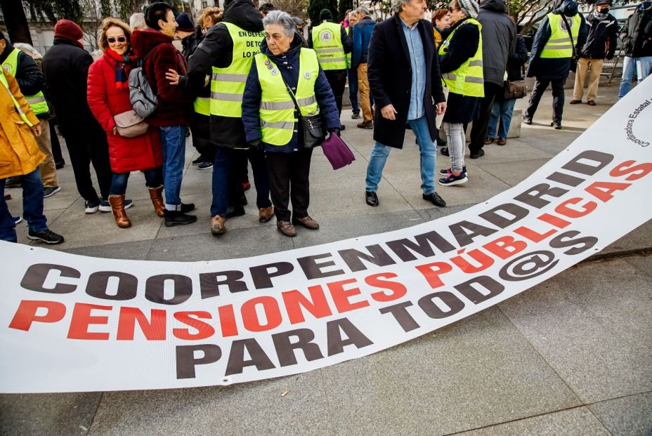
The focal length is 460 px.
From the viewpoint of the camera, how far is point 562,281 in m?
3.15

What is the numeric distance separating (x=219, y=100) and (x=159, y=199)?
1.41 metres

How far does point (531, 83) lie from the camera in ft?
39.4

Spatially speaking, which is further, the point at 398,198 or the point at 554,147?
the point at 554,147

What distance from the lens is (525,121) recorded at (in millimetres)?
8086

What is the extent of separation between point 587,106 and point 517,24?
5616mm

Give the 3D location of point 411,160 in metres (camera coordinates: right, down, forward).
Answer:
(1.16, -0.79, 6.21)

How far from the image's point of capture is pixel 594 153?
3779 mm

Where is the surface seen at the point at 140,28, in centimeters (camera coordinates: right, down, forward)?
(-178, -181, 436)

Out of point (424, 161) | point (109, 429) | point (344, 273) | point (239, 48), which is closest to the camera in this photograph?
point (109, 429)

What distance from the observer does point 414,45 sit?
4.11 metres

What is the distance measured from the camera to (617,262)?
338cm

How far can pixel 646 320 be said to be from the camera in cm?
269

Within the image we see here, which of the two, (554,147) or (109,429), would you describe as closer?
(109,429)

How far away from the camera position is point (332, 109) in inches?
152

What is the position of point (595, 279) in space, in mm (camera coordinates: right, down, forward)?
(1879, 426, 3176)

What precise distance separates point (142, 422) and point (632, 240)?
3684mm

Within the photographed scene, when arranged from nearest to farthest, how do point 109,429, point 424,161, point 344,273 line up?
1. point 109,429
2. point 344,273
3. point 424,161

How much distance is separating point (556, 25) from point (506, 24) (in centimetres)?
196

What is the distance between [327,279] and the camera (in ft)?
10.1

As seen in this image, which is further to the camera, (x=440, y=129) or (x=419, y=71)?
(x=440, y=129)

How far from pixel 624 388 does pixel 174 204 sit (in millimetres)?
3801

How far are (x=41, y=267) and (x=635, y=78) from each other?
13837 mm
